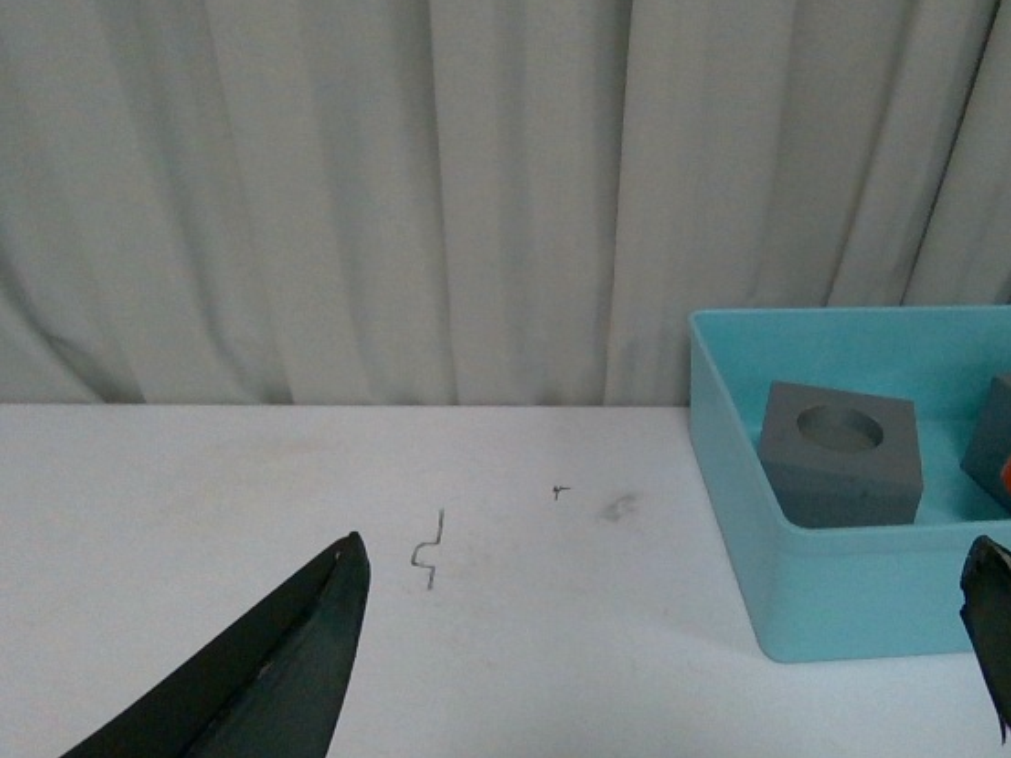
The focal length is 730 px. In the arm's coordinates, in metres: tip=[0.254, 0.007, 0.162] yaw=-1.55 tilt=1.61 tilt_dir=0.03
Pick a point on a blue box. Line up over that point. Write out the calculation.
Blue box: at (847, 579)
Where the gripper would land: below the image
Offset right in the image ≈ 0.125 m
Offset up in the image ≈ 0.189 m
Image right, in the arm's axes = (cos(yaw), sin(yaw)) = (cos(-1.55), sin(-1.55)) = (0.021, -1.000)
Image up, in the arm's axes = (-sin(yaw), cos(yaw)) = (1.000, 0.021)
Move = offset right × image right + offset up × image up = 0.125 × (0.021, -1.000) + 0.189 × (1.000, 0.021) = (0.192, -0.121) m
Goal = tip + move = (0.254, 0.007) + (0.192, -0.121) = (0.446, -0.114) m
Length of the move = √(0.192² + (-0.121)²) = 0.227 m
Lined up before the move (within 0.02 m)? 0.227 ≥ 0.02, so no
